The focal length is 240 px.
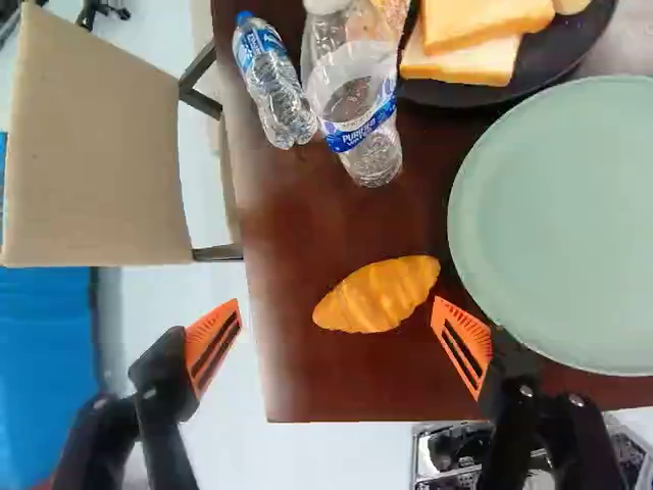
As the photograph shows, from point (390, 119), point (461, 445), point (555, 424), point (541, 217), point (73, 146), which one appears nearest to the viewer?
point (555, 424)

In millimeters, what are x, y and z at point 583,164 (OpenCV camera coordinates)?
(223, -80, 212)

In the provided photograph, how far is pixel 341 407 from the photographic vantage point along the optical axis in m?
0.275

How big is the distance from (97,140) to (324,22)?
503mm

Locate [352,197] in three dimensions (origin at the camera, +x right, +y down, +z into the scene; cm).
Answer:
(2.0, -6.7, 28.9)

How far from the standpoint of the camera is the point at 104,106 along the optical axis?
42.2 cm

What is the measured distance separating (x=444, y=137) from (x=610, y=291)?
208 millimetres

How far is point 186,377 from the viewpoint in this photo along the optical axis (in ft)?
0.374

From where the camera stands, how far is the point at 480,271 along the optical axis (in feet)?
0.746

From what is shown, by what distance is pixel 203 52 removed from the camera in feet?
1.946

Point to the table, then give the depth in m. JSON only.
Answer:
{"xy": [316, 390], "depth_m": 0.284}

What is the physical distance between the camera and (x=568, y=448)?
0.293ft

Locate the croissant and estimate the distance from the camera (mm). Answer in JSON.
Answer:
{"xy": [378, 296], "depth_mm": 228}

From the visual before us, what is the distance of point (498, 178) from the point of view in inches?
9.05

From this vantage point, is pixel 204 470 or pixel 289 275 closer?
pixel 289 275

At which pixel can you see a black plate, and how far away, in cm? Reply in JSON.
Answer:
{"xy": [559, 53], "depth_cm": 22.2}

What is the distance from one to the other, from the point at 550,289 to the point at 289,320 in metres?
0.269

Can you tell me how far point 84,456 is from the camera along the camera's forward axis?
0.263 feet

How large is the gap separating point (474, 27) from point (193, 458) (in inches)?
71.90

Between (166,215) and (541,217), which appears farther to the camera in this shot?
(166,215)
